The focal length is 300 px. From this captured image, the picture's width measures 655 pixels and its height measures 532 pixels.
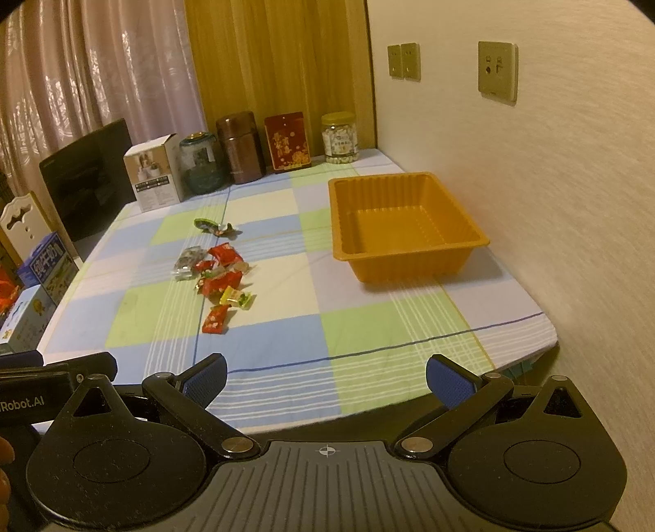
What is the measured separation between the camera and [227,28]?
588 millimetres

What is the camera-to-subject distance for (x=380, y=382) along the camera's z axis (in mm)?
310

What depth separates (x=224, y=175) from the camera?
0.802 meters

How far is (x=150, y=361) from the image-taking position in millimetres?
363

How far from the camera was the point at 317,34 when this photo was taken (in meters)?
0.648

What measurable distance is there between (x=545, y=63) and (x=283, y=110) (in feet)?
2.372

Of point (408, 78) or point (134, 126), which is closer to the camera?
point (408, 78)

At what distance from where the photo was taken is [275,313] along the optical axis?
409 millimetres

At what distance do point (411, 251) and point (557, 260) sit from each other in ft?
0.647

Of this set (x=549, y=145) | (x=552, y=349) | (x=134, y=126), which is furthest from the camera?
(x=134, y=126)

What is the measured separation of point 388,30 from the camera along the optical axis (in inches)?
21.88

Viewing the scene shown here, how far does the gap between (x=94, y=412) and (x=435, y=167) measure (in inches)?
25.82

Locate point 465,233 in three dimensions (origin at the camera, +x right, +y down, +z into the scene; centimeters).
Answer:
(20.8, -7.5, 42.0)

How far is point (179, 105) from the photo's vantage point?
134.2 centimetres

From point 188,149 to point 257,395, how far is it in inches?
27.17

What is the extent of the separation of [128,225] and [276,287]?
1.859ft

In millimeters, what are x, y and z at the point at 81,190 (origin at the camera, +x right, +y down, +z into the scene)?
(-900, -343, 826)

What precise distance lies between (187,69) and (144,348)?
1544 mm

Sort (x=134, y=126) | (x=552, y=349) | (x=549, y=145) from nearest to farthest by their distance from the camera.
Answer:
(x=549, y=145)
(x=552, y=349)
(x=134, y=126)

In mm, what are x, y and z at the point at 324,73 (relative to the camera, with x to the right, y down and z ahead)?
(-3, -602, 728)

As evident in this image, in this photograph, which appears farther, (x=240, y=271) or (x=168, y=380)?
(x=240, y=271)

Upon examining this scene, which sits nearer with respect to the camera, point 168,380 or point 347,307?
point 168,380

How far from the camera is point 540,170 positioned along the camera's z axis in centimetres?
29.8
